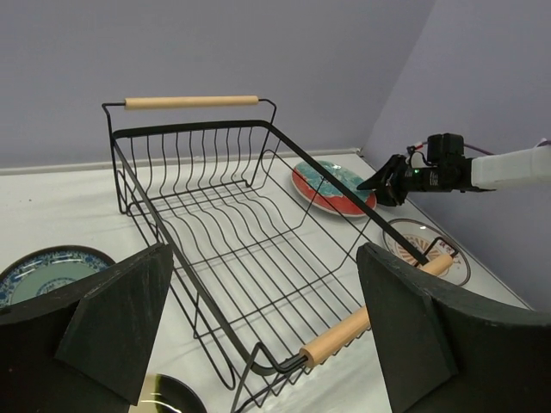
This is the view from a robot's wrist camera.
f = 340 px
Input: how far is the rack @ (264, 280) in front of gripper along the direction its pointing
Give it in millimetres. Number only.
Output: 184
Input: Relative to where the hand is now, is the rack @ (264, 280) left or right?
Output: left
